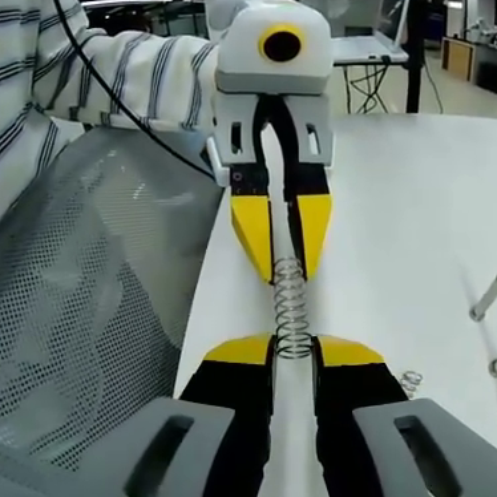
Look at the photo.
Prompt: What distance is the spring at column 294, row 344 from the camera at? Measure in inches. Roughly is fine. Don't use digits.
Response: five inches

